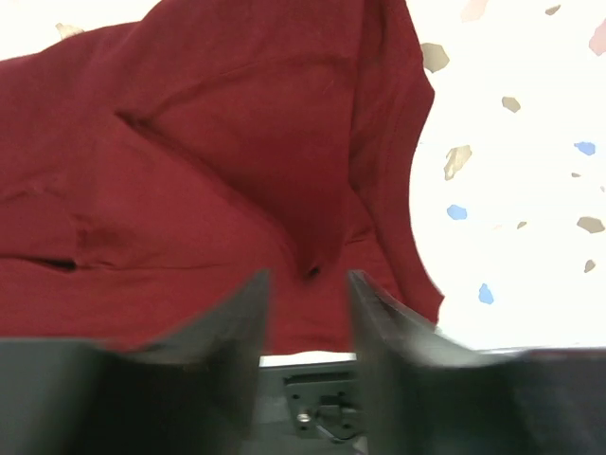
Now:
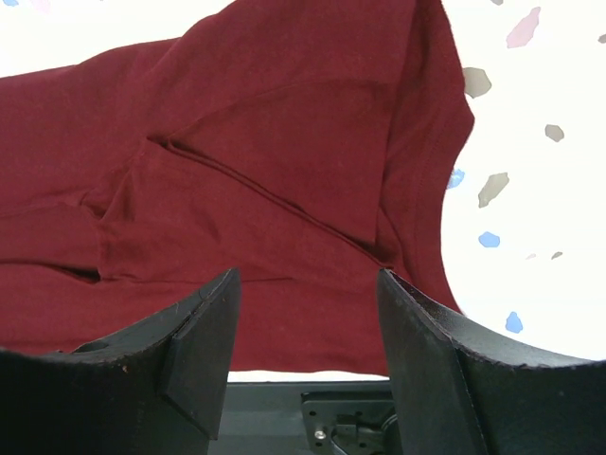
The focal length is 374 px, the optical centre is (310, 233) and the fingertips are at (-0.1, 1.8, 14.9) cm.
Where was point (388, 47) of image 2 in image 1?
[345, 21]
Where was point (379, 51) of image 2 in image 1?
[337, 25]
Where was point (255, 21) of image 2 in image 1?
out of view
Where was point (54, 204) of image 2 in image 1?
[24, 192]
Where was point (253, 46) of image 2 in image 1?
[215, 24]
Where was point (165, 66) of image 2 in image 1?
[129, 46]
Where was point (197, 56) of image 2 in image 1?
[161, 35]
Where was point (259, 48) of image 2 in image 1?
[222, 26]
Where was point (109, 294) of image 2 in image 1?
[85, 284]
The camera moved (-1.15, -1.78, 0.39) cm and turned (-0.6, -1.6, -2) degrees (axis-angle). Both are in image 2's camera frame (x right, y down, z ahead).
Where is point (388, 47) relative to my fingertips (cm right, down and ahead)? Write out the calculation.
Same point in image 1: (345, 21)
Lens distortion: small
Corrected for the turn = (345, 21) rotated by (0.6, 1.6, 2) degrees = (363, 17)
Shift in y = 17 - 47 = -30 px
Pixels from centre = 17 - 233 = -216 px
Depth = (focal length * move down - pixels from centre * move ahead) / shift = (374 * (-1.78) - (-216) * 0.39) / (-30) = (-665.72 - (-84.24)) / (-30) = -581.48 / (-30) = 19.4 cm
Right of the camera = (x - centre x) * depth / focal length = (388 - 310) * 19.4 / 374 = 4.0 cm
Down from the camera = (y - centre y) * depth / focal length = (47 - 233) * 19.4 / 374 = -9.6 cm
From the fingertips = (right, down, depth) - fingertips = (4.0, -9.6, 19.4) - (-0.1, 1.8, 14.9) = (4.1, -11.4, 4.5) cm
Between the fingers? no
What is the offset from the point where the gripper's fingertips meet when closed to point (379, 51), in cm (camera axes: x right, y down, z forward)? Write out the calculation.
Same point in image 1: (337, 25)
Lens distortion: small
Corrected for the turn = (337, 25) rotated by (0.6, 1.6, 2) degrees = (355, 21)
Shift in y = 21 - 51 = -30 px
Pixels from centre = 21 - 233 = -212 px
Depth = (focal length * move down - pixels from centre * move ahead) / shift = (374 * (-1.78) - (-212) * 0.39) / (-30) = (-665.72 - (-82.68)) / (-30) = -583.04 / (-30) = 19.4 cm
Right of the camera = (x - centre x) * depth / focal length = (379 - 310) * 19.4 / 374 = 3.6 cm
Down from the camera = (y - centre y) * depth / focal length = (51 - 233) * 19.4 / 374 = -9.4 cm
From the fingertips = (right, down, depth) - fingertips = (3.6, -9.4, 19.4) - (-0.1, 1.8, 14.9) = (3.7, -11.2, 4.5) cm
Between the fingers? no
